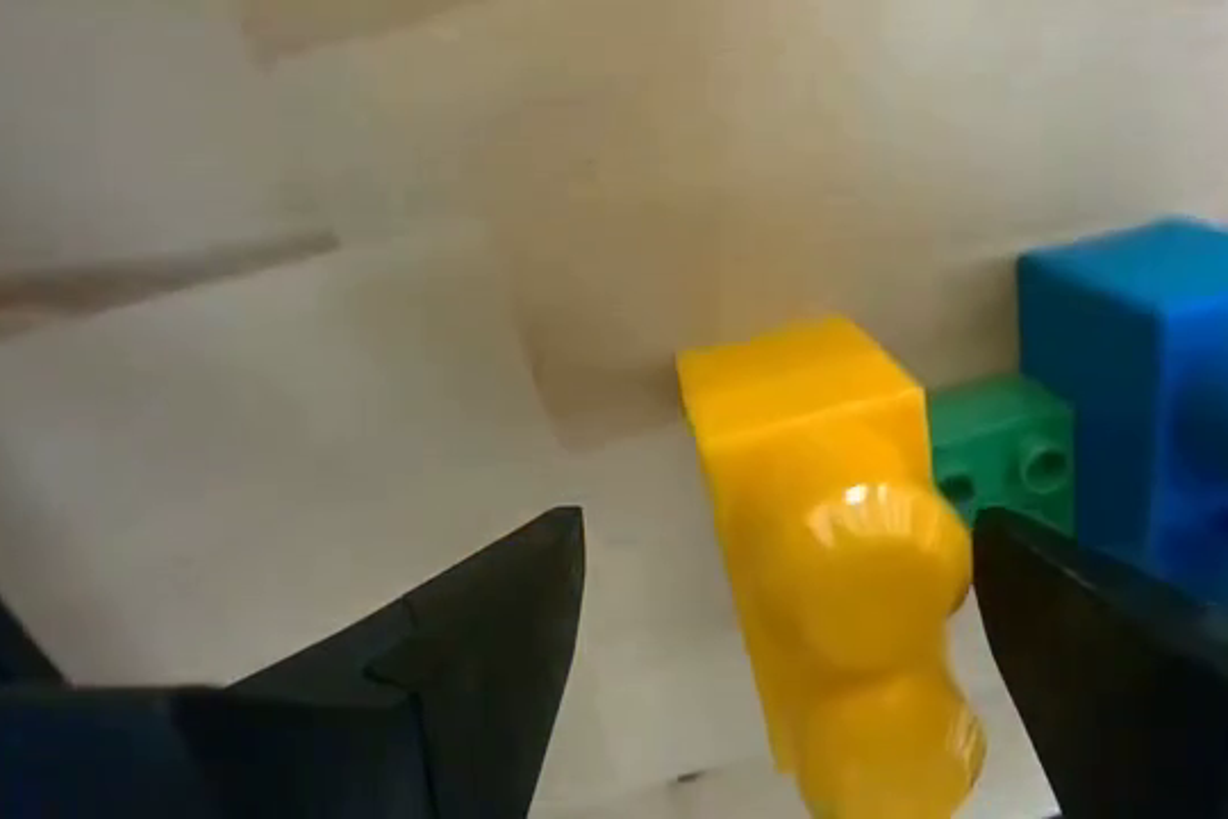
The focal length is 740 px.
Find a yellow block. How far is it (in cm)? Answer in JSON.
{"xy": [822, 567], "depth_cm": 8.8}
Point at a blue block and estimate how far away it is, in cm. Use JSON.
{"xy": [1190, 390], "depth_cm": 10.2}
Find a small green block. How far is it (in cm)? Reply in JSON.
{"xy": [1001, 451], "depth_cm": 12.3}
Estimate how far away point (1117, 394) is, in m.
0.11
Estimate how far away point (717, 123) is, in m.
0.12
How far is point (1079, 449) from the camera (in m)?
0.12
